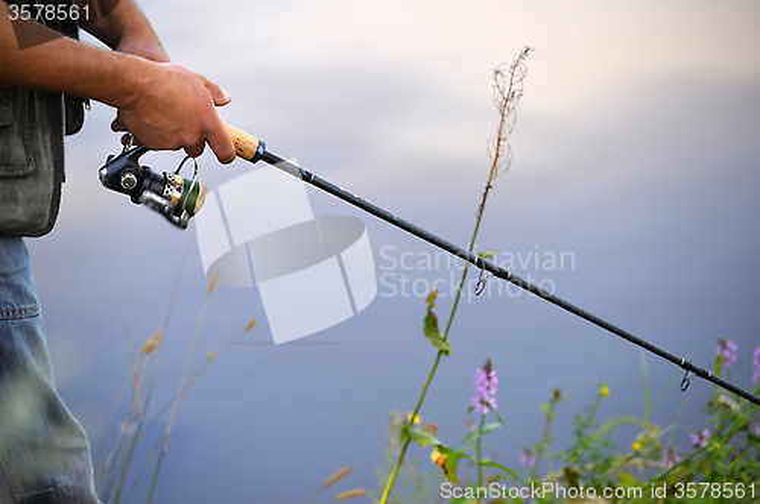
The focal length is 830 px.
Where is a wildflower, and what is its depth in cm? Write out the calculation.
Location: (485, 389)
Endpoints: (484, 413), (488, 359)
Span in the image = √((488 − 484)² + (413 − 359)²) = 54 px
Physical span ≈ 6.5 cm
Distance from the camera = focal length × physical span / span in the image = 830 × 6.5 / 54 = 99.9 cm
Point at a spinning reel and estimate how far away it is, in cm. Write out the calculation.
Location: (154, 185)
Endpoints: (105, 163), (199, 207)
Span in the image = √((199 − 105)² + (207 − 163)²) = 104 px
Physical span ≈ 10.5 cm
Distance from the camera = focal length × physical span / span in the image = 830 × 10.5 / 104 = 83.8 cm
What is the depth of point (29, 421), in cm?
68.4
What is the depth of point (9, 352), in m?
0.673
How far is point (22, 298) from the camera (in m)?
0.691
